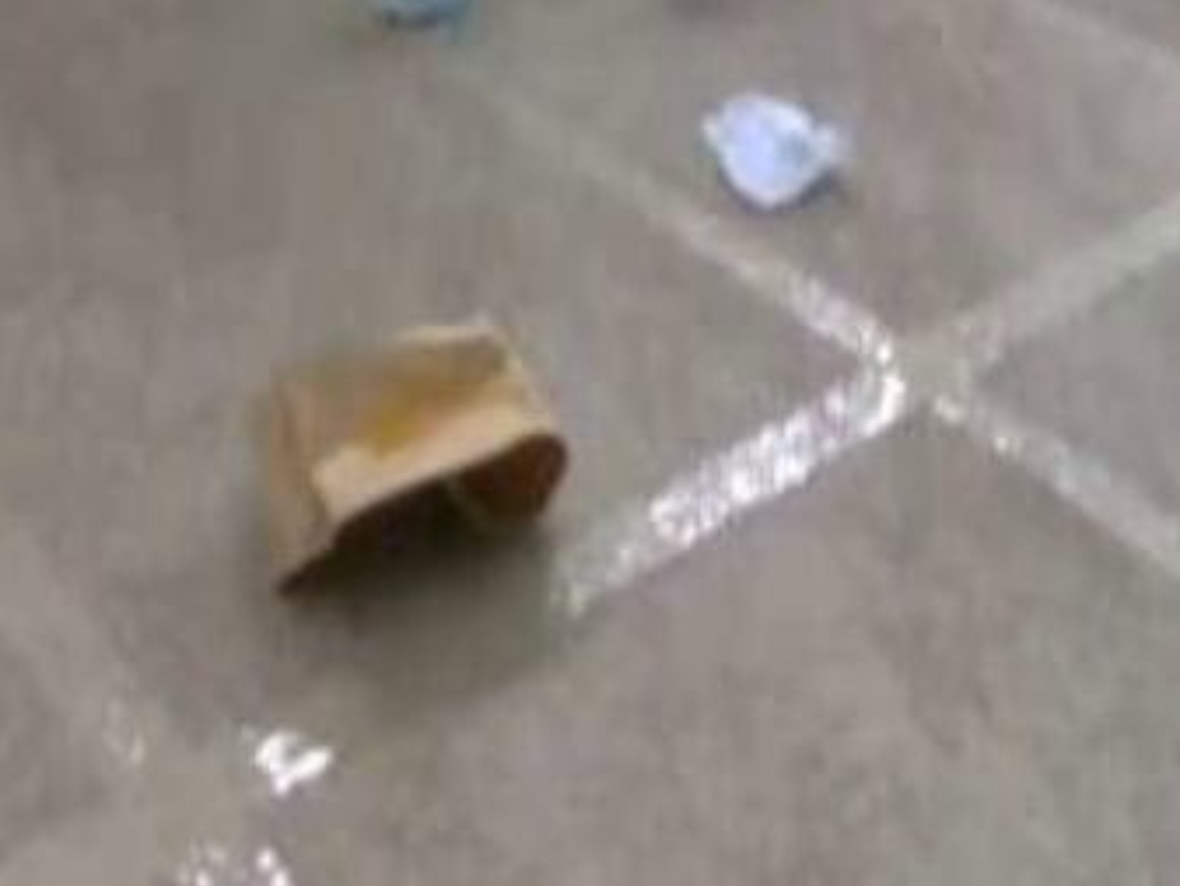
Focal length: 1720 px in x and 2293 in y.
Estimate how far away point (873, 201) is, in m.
1.27
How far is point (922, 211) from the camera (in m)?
1.26
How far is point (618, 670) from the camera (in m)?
0.88
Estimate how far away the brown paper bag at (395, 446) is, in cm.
89.8
